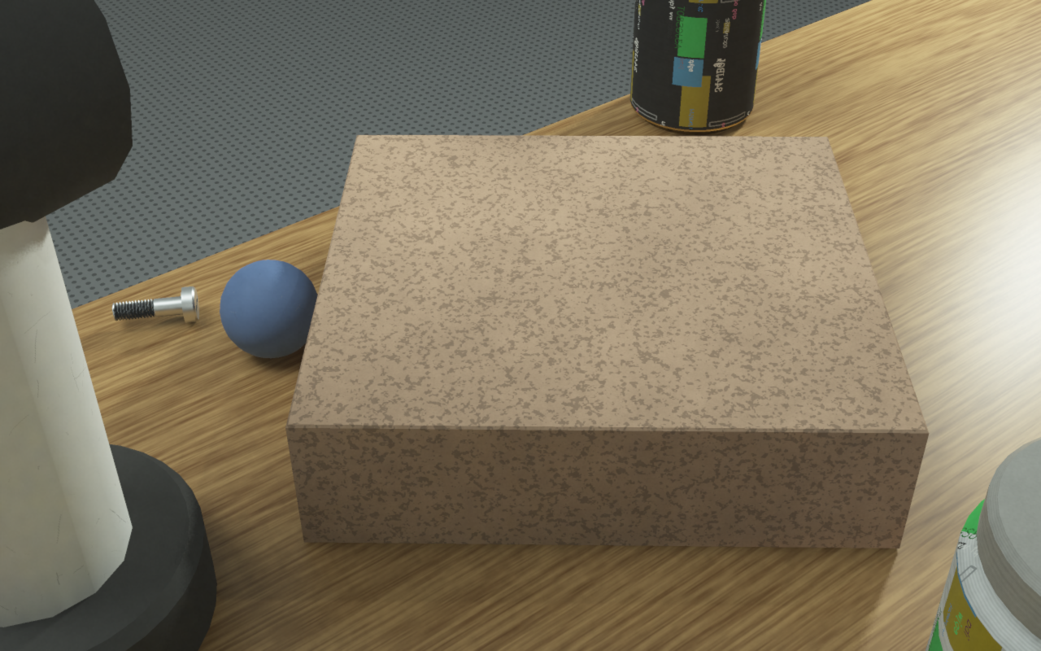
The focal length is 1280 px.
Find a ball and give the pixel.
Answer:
(268, 308)

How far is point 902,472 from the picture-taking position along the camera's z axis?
0.416m

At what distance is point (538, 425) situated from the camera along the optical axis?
40.8 cm

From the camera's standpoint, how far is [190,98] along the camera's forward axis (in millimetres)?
2463

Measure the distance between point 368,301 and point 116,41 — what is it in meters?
2.415

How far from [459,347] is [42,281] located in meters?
0.153

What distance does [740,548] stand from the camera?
1.443 ft

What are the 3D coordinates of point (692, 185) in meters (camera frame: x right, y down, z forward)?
(0.070, -0.057, 0.523)

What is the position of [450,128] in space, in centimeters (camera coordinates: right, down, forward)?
(-13.0, -36.6, 236.5)

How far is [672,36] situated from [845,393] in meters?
0.272

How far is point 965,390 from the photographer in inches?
19.87

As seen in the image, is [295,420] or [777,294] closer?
[295,420]

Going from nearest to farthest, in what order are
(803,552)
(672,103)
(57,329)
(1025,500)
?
(1025,500) < (57,329) < (803,552) < (672,103)

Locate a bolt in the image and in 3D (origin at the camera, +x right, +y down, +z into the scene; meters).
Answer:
(161, 307), at (-0.150, -0.008, 0.535)

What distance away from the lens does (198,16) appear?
2.760 meters

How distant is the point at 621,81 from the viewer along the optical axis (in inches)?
98.71

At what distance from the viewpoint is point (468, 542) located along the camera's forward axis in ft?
1.446

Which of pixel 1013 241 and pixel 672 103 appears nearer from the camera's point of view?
pixel 1013 241
